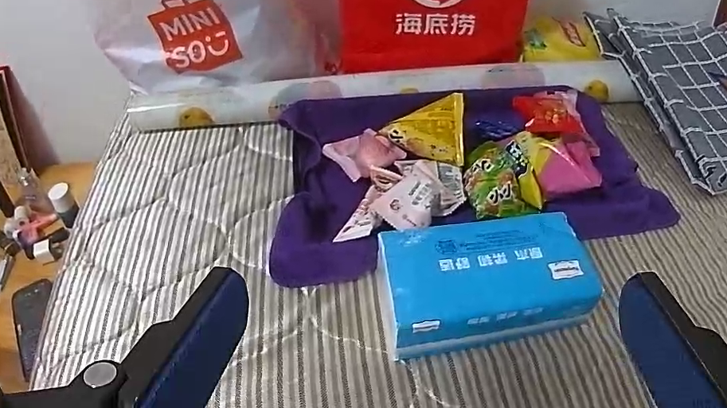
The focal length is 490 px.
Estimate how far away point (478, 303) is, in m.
0.320
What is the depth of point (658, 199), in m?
0.464
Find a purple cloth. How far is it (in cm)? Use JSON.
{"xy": [621, 207], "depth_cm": 43.4}
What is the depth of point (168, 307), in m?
0.346
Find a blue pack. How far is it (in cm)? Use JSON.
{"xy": [462, 285], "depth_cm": 32.8}
